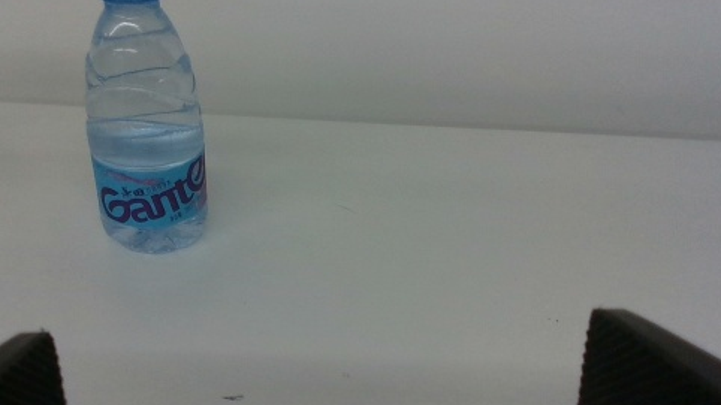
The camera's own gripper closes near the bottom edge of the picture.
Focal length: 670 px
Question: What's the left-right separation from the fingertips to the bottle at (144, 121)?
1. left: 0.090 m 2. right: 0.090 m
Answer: 1.

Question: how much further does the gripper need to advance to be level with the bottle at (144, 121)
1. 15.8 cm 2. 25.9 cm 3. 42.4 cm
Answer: 2.

